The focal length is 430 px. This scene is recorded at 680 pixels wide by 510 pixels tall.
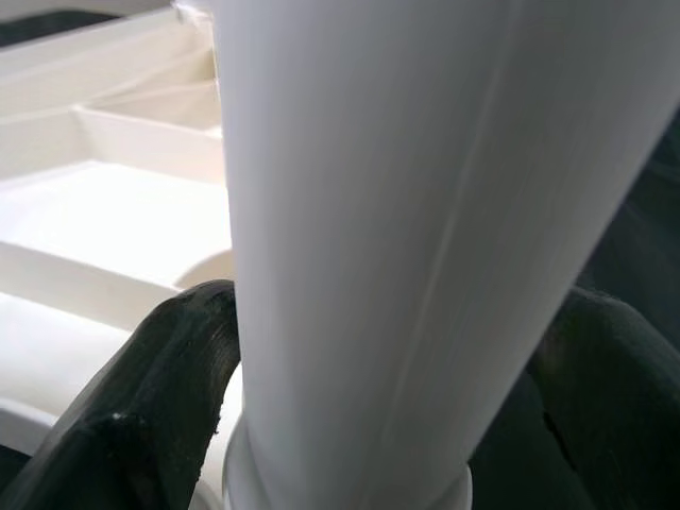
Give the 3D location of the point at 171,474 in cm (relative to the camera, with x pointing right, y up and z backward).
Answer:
(-2.4, -3.2, -6.1)

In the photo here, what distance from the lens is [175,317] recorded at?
7.0 cm

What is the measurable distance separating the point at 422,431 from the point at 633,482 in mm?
31

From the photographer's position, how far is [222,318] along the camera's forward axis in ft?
0.24

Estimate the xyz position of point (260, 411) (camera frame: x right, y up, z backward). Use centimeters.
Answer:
(-1.3, -2.7, -7.1)

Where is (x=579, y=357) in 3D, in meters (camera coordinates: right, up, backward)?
(0.040, -0.018, -0.071)

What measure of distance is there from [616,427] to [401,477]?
1.31 inches

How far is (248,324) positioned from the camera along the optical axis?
0.215ft

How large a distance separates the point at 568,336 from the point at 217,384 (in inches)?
2.35

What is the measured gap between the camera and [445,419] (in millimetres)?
62

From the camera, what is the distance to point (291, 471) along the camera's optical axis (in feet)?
0.23

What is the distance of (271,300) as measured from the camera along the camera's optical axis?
58mm

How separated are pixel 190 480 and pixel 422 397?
0.04 meters

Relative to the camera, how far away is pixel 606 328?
6.9 centimetres

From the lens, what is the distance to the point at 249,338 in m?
0.07

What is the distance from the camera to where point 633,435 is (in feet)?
0.20

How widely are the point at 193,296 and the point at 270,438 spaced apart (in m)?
0.03
